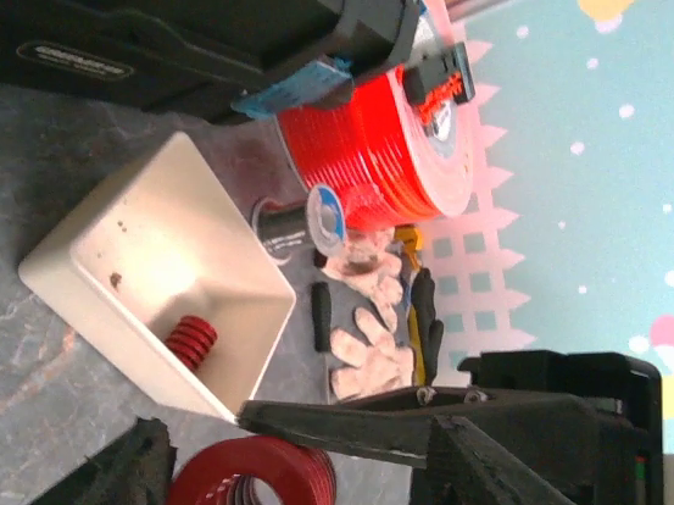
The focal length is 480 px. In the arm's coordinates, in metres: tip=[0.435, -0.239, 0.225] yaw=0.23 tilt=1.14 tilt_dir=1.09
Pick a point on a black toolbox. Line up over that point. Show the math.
Black toolbox: at (152, 55)
Where the gripper would land: (303, 465)
Error right in the picture ~ 0.021 m, after correcting for the viewing angle (in raw pixels, the point is left of the landing spot)
Error up in the picture ~ 0.186 m
Picture right, in the arm's axes = (cos(yaw), sin(yaw)) = (cos(0.23), sin(0.23)) = (0.974, 0.228)
Picture up, in the arm's axes = (-sin(yaw), cos(yaw)) = (-0.228, 0.974)
Move = error right * picture right + error up * picture up = 0.021 * (0.974, 0.228) + 0.186 * (-0.228, 0.974) = (-0.022, 0.186) m
New position = tip + move = (0.435, -0.239) + (-0.022, 0.186) = (0.413, -0.053) m
Distance to move = sqrt((-0.022)**2 + 0.186**2) = 0.187 m
Lined up to begin with (within 0.02 m)? 0.187 >= 0.02, so no
